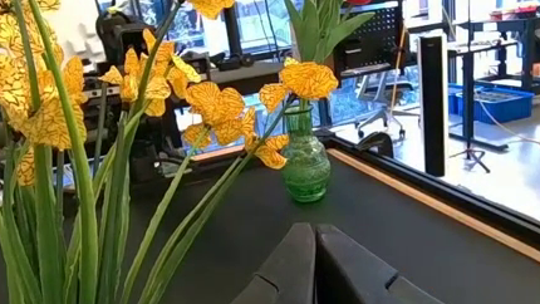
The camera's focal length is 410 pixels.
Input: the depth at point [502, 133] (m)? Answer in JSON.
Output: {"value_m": 3.36}
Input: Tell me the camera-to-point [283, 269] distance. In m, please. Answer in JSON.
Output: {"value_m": 0.08}
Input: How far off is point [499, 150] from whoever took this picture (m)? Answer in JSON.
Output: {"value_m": 3.11}
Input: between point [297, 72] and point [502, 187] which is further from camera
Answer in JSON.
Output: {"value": "point [502, 187]"}
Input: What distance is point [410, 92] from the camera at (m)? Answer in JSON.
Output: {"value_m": 3.89}
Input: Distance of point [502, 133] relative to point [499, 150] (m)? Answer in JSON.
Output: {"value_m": 0.34}
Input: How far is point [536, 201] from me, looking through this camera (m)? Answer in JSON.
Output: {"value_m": 2.29}
